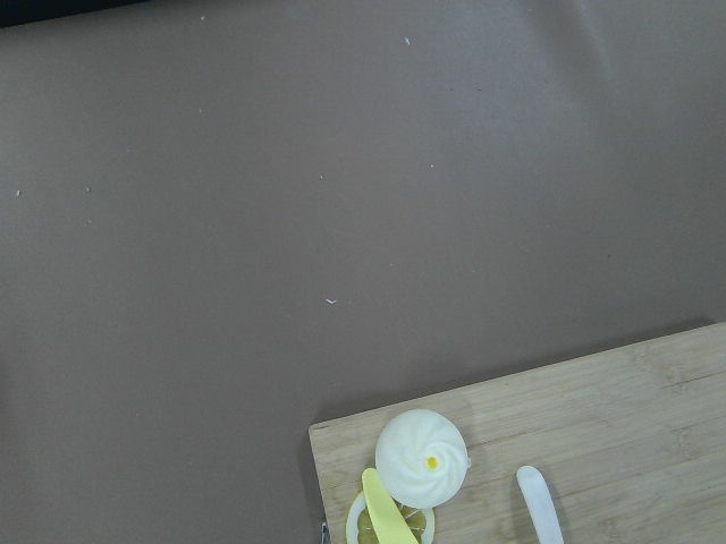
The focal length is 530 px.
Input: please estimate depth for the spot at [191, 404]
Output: 361 mm, roughly.
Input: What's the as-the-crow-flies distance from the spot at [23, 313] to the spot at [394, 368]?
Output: The distance is about 259 mm.
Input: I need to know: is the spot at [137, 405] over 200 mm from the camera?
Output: Yes.
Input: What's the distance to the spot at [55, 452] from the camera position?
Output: It's roughly 346 mm from the lens.
